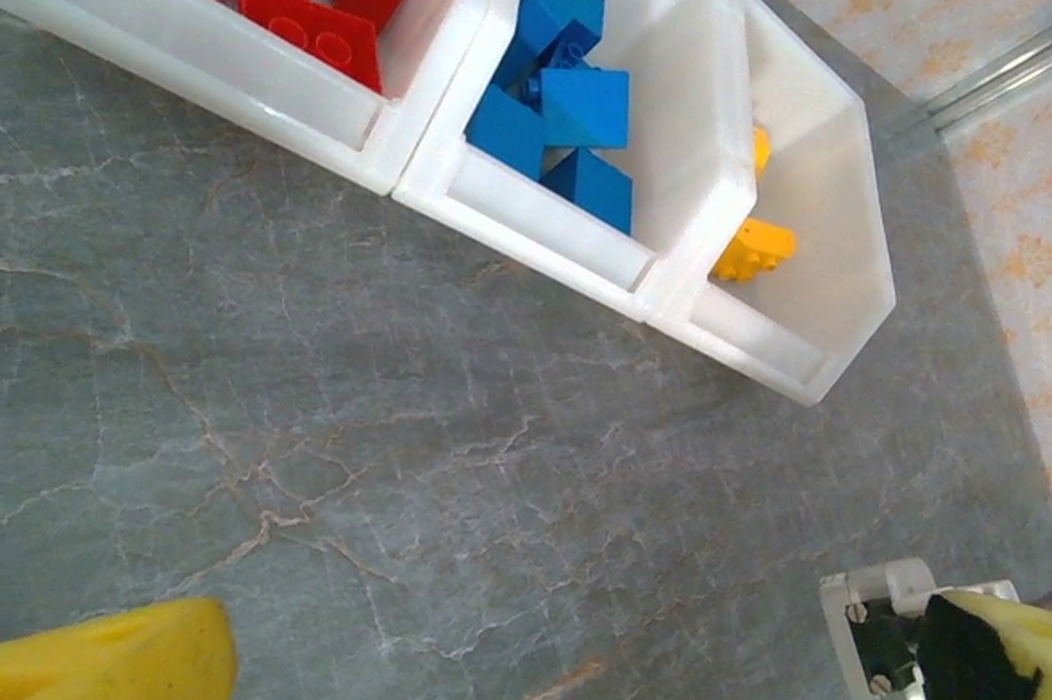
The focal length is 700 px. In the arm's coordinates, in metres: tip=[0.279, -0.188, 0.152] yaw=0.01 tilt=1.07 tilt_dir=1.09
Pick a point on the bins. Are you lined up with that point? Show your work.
Bins: at (572, 236)
Going straight down, the gripper lands at: (245, 662)
Gap right in the image ~ 0.081 m
Gap up in the image ~ 0.152 m
Image right, in the arm's axes = (cos(yaw), sin(yaw)) = (cos(0.01), sin(0.01)) = (1.000, 0.010)
Image up, in the arm's axes = (-sin(yaw), cos(yaw)) = (-0.010, 1.000)
Move = gap right * image right + gap up * image up = 0.081 * (1.000, 0.010) + 0.152 * (-0.010, 1.000) = (0.079, 0.153) m
Goal = tip + move = (0.279, -0.188) + (0.079, 0.153) = (0.358, -0.035) m
Length of the move = sqrt(0.079**2 + 0.153**2) = 0.172 m
Lined up (within 0.02 m)? 0.172 >= 0.02, so no
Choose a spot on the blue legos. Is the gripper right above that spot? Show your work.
Blue legos: at (563, 111)
Going straight down, the gripper lands at: (245, 662)
Gap right in the image ~ 0.078 m
Gap up in the image ~ 0.215 m
Image right, in the arm's axes = (cos(yaw), sin(yaw)) = (cos(0.01), sin(0.01)) = (1.000, 0.010)
Image up, in the arm's axes = (-sin(yaw), cos(yaw)) = (-0.010, 1.000)
Move = gap right * image right + gap up * image up = 0.078 * (1.000, 0.010) + 0.215 * (-0.010, 1.000) = (0.076, 0.216) m
Goal = tip + move = (0.279, -0.188) + (0.076, 0.216) = (0.355, 0.028) m
Length of the move = sqrt(0.076**2 + 0.216**2) = 0.229 m
Lined up (within 0.02 m)? 0.229 >= 0.02, so no
